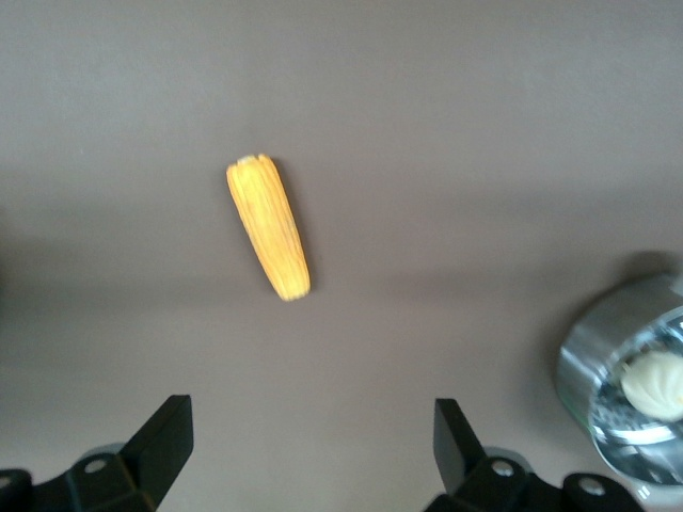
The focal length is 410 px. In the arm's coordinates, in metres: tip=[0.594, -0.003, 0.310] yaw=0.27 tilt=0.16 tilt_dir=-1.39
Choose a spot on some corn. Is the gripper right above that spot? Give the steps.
Corn: pixel (254, 184)
Spot straight below the gripper: (335, 235)
Gap right in the picture ~ -0.077 m
Gap up in the picture ~ 0.063 m
Picture right, in the arm's axes = (cos(yaw), sin(yaw)) = (cos(0.27), sin(0.27)) = (0.964, 0.267)
Picture up, in the arm's axes = (-sin(yaw), cos(yaw)) = (-0.267, 0.964)
Move = gap right * picture right + gap up * picture up = -0.077 * (0.964, 0.267) + 0.063 * (-0.267, 0.964) = (-0.091, 0.040) m
Target = tip + move = (0.594, -0.003) + (-0.091, 0.040) = (0.503, 0.037) m
Distance to move = sqrt((-0.091)**2 + 0.040**2) = 0.099 m
Lined up (within 0.02 m)? 0.099 >= 0.02, so no
